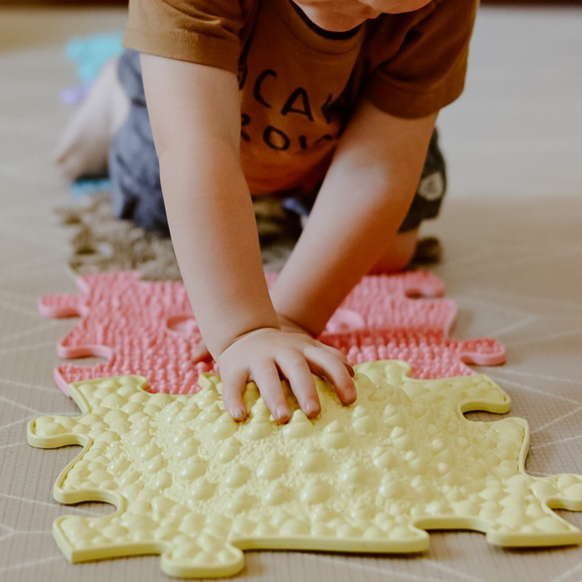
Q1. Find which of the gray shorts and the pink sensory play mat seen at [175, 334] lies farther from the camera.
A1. gray shorts

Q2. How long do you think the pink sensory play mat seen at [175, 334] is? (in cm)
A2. 28.7

